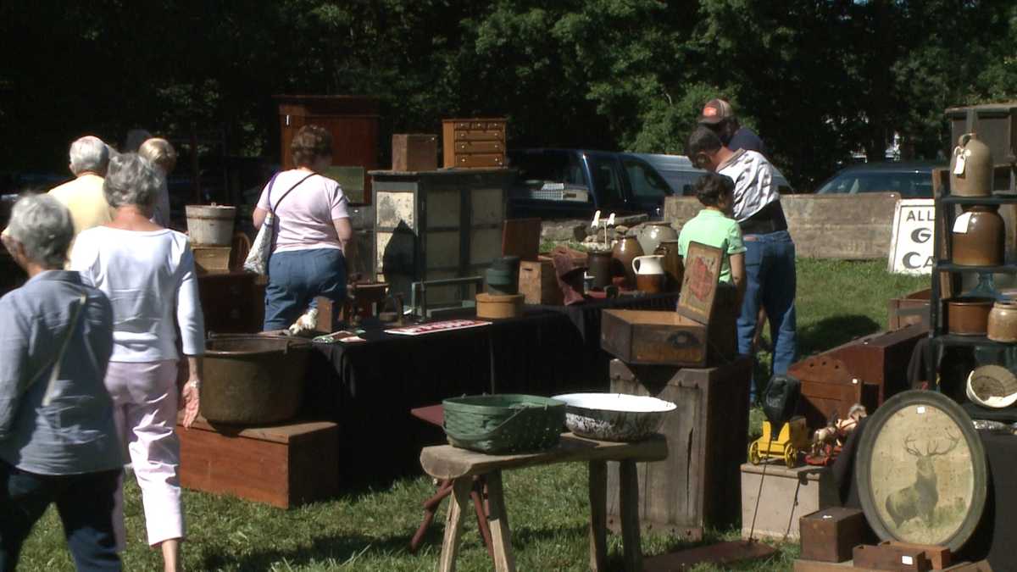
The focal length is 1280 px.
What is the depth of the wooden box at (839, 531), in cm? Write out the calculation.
Opposite edges: (799, 534), (870, 534)
True span ≈ 25.8 cm
Span in the image = 870 - 799 = 71 px
Depth = focal length · true span / span in the image = 1280 · 25.8 / 71 = 465.1 cm
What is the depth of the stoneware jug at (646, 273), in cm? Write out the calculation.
Opposite edges: (649, 255), (649, 293)
True span ≈ 24.3 cm
Span in the image = 293 - 255 = 38 px
Depth = focal length · true span / span in the image = 1280 · 24.3 / 38 = 818.5 cm
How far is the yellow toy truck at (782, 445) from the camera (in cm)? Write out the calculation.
Opposite edges: (748, 447), (809, 447)
True span ≈ 25.0 cm
Span in the image = 809 - 748 = 61 px
Depth = focal length · true span / span in the image = 1280 · 25.0 / 61 = 524.6 cm
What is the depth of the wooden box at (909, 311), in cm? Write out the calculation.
Opposite edges: (888, 309), (929, 309)
True span ≈ 25.2 cm
Span in the image = 929 - 888 = 41 px
Depth = focal length · true span / span in the image = 1280 · 25.2 / 41 = 786.7 cm
